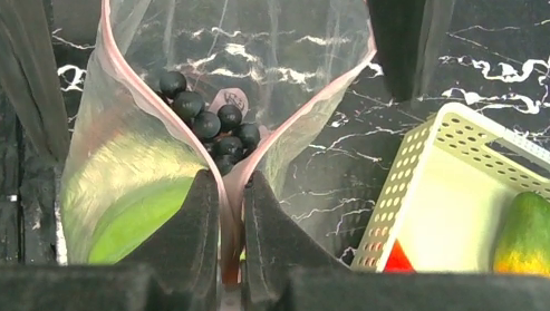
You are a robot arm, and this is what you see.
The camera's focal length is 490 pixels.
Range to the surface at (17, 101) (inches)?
Approximately 4.0 in.

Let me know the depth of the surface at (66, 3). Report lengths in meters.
0.469 m or so.

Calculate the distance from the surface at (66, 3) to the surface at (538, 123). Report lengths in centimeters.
It's about 53.5 cm.

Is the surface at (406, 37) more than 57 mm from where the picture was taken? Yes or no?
Yes

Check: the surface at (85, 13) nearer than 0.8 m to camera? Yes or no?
Yes

